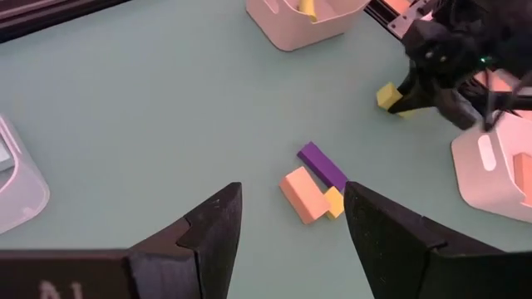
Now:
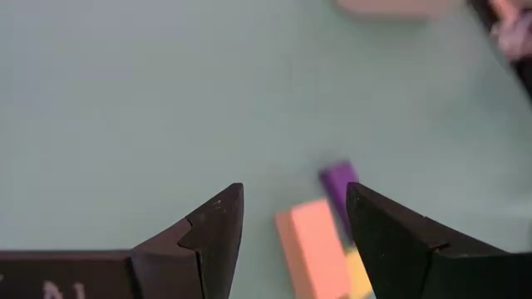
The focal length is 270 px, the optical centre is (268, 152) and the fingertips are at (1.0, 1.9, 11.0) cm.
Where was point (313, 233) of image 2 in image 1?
[301, 185]
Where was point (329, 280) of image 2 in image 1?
[317, 207]
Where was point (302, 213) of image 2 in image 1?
[292, 176]
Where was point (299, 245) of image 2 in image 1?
[296, 195]
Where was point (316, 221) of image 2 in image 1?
[300, 179]
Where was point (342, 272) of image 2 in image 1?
[324, 201]
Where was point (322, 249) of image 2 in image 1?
[309, 193]
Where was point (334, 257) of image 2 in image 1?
[318, 196]
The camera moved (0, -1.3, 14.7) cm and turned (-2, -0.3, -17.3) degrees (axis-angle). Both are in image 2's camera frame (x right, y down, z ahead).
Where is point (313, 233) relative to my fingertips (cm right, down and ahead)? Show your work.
In image 1: (301, 185)
Lens distortion: small
With the camera's turn undone = (301, 185) rotated by (2, 0.3, 17.3) degrees = (292, 184)
Disparity in y = 184 - 233 = -49 px
Pixels from centre = 184 - 152 = 32 px
Depth = (focal length × move down - pixels from centre × move ahead) / disparity = (270 × (-1.3) - 32 × 14.7) / (-49) = (-351 - 470.4) / (-49) = -821.4 / (-49) = 16.8 cm
Right of the camera = (x - centre x) × depth / focal length = (313 - 268) × 16.8 / 270 = 2.8 cm
Down from the camera = (y - centre y) × depth / focal length = (233 - 152) × 16.8 / 270 = 5.0 cm
From the fingertips = (right, down, depth) - fingertips = (2.8, 5.0, 16.8) - (1.0, 1.9, 11.0) = (1.8, 3.1, 5.8) cm
Between the fingers? no
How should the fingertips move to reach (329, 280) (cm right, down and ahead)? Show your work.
In image 1: (317, 207)
Lens distortion: small
With the camera's turn undone = (317, 207) rotated by (2, 0.3, 17.3) degrees = (301, 210)
Disparity in y = 210 - 280 = -70 px
Pixels from centre = 210 - 152 = 58 px
Depth = (focal length × move down - pixels from centre × move ahead) / disparity = (270 × (-1.3) - 58 × 14.7) / (-70) = (-351 - 852.6) / (-70) = -1203.6 / (-70) = 17.2 cm
Right of the camera = (x - centre x) × depth / focal length = (329 - 268) × 17.2 / 270 = 3.9 cm
Down from the camera = (y - centre y) × depth / focal length = (280 - 152) × 17.2 / 270 = 8.2 cm
From the fingertips = (right, down, depth) - fingertips = (3.9, 8.2, 17.2) - (1.0, 1.9, 11.0) = (2.9, 6.3, 6.2) cm
Between the fingers? no
